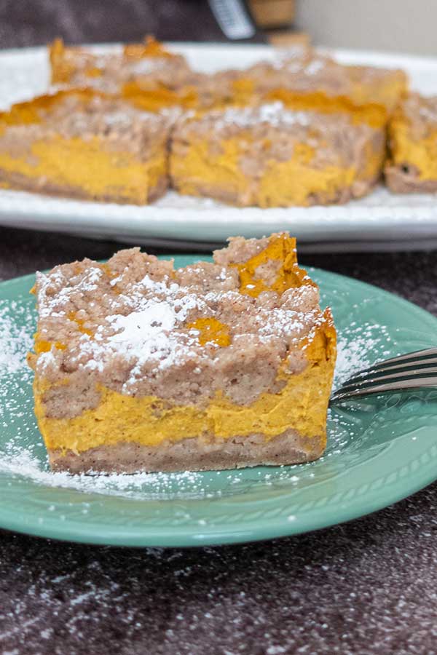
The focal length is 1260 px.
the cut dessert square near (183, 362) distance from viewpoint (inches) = 11
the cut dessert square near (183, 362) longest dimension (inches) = 3
